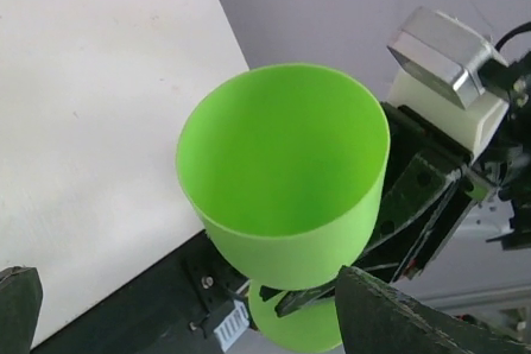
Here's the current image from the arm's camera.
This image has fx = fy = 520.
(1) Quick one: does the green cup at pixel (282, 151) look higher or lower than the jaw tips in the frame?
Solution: higher
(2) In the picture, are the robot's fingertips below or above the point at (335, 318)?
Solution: above
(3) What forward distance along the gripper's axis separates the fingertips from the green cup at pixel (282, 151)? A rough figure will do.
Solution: 100 millimetres
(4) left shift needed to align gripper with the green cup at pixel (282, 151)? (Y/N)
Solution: N
